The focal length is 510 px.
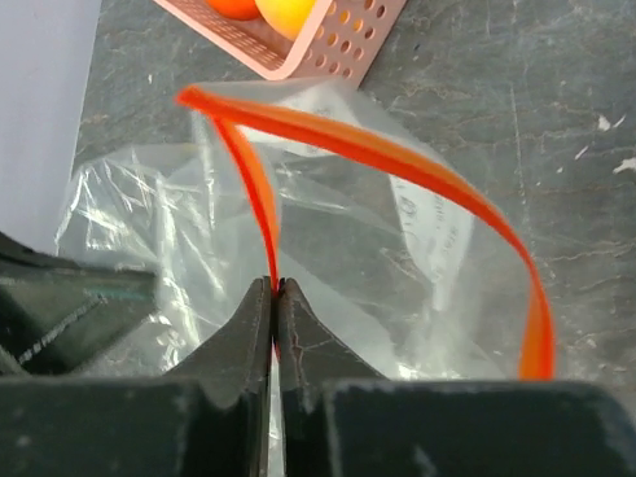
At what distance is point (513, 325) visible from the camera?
292mm

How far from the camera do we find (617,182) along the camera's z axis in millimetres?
265

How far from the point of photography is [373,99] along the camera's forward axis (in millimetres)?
354

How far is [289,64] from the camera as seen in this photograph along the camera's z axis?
0.293 m

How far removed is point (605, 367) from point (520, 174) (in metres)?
0.109

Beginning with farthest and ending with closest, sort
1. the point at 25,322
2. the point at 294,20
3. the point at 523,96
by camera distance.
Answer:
the point at 294,20
the point at 523,96
the point at 25,322

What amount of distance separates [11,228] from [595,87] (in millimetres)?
702

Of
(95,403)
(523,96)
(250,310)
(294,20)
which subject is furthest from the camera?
(294,20)

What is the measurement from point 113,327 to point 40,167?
21.43 inches

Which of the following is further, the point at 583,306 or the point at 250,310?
the point at 583,306

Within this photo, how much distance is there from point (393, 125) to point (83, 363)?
0.237 metres

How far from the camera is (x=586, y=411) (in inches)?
1.37

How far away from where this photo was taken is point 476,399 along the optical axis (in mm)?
35

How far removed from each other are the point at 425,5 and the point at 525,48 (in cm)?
7.6

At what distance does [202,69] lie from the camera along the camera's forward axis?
0.475m

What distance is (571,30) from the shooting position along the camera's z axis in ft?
0.919

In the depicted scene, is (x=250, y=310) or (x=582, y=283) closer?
(x=250, y=310)

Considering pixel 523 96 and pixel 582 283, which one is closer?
pixel 582 283

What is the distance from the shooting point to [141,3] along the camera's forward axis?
0.550 m

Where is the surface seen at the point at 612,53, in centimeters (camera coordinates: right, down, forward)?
(15.1, -9.5, 26.8)

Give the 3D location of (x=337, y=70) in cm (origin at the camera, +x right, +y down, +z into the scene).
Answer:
(1.2, -11.0, 33.0)

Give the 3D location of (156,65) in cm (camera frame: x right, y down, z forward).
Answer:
(-17.3, -18.5, 52.5)
